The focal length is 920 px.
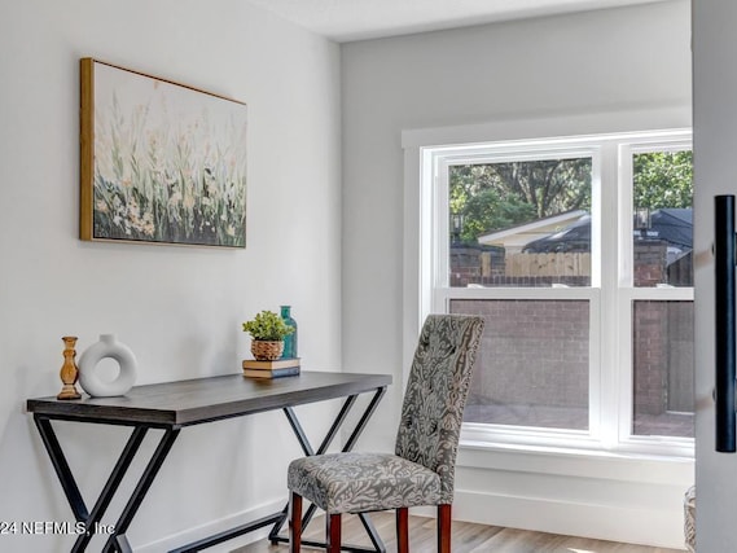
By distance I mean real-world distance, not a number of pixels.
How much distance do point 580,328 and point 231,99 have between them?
6.41 feet

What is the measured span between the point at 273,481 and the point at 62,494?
1.32 metres

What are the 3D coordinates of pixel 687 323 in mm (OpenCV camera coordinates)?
(1445, 211, 4165)

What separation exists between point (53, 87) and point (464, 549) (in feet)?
8.30

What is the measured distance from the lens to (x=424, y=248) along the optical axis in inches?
186

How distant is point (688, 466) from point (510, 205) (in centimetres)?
149

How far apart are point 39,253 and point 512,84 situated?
2.38 m

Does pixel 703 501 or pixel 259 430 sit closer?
pixel 703 501

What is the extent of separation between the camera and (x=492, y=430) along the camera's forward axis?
4.63 m

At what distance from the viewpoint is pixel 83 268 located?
131 inches

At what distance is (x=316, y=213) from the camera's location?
4.71 m

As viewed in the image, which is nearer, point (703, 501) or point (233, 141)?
point (703, 501)

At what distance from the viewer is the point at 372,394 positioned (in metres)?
4.76

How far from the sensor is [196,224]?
3.81 meters

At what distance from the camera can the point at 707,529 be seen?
1.42 metres

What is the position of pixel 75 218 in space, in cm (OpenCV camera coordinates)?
(-104, -21, 328)

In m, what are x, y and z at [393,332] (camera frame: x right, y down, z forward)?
(0.13, 0.29, 4.77)

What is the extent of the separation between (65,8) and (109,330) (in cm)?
116

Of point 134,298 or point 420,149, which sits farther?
point 420,149

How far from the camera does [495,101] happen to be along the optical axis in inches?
176

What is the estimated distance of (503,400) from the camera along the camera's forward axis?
4.62 meters

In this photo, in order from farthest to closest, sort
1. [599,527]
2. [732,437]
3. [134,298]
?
[599,527] → [134,298] → [732,437]

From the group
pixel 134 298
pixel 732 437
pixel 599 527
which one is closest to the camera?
pixel 732 437
